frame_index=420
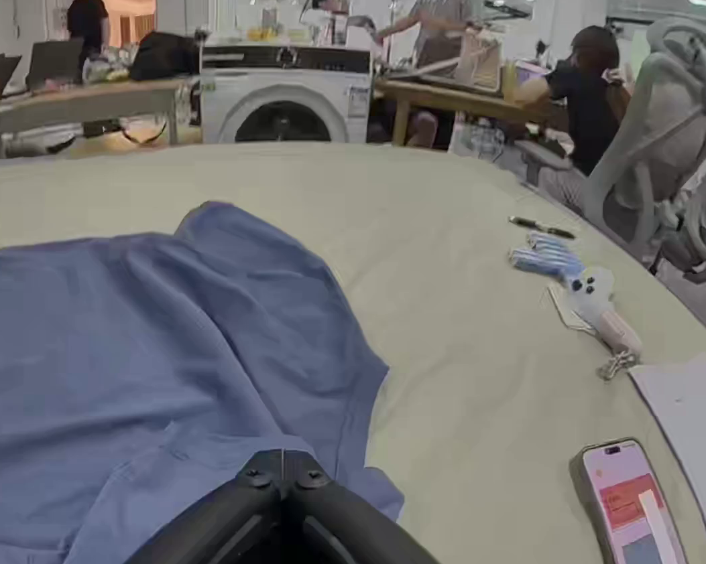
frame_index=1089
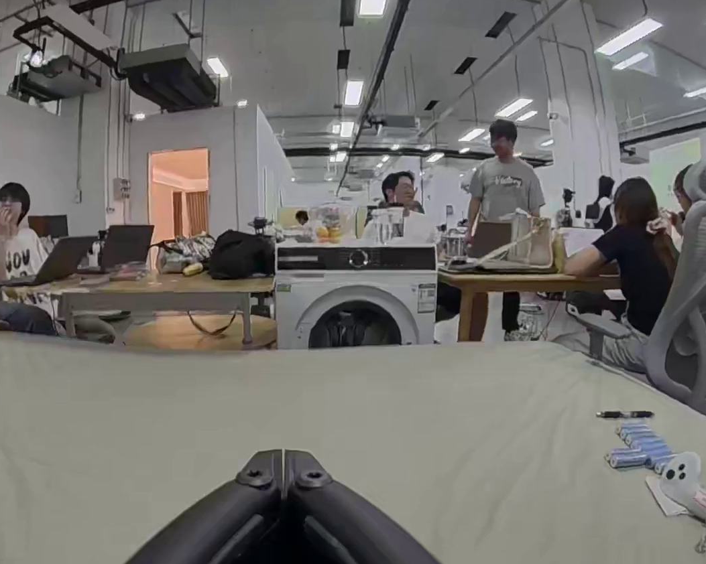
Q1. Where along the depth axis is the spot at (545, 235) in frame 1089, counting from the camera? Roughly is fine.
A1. 1.41 m.

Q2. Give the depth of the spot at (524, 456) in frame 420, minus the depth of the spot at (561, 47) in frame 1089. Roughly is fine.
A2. -5.05 m.

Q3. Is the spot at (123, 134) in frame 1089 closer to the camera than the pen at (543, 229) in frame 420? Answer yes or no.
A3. No.

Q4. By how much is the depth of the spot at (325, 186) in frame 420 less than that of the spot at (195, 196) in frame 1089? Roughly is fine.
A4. 5.47 m.

